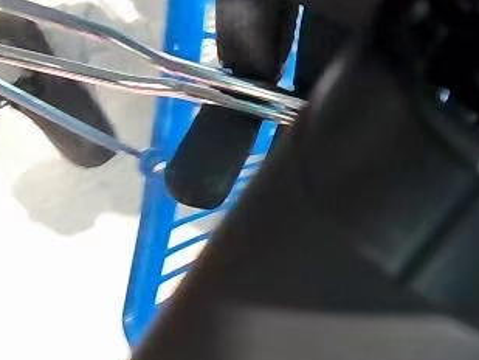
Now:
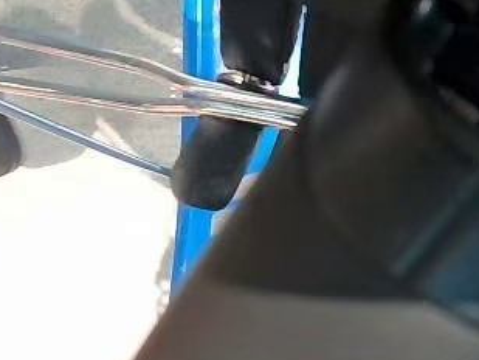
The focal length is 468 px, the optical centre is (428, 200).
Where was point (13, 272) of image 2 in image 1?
[121, 220]
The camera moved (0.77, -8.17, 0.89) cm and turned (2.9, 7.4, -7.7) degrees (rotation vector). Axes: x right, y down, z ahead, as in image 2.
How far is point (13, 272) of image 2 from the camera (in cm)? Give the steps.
Same point in image 1: (121, 220)
Lens distortion: small
Corrected for the turn = (121, 220) rotated by (-2.9, -7.4, 7.7) degrees = (24, 197)
Disparity in y = 197 - 272 = -75 px
Pixels from centre = 197 - 200 = -3 px
Depth = (focal length × move down - pixels from centre × move ahead) / disparity = (468 × (-8.17) - (-3) × 0.89) / (-75) = (-3823.56 - (-2.67)) / (-75) = -3820.89 / (-75) = 50.9 cm
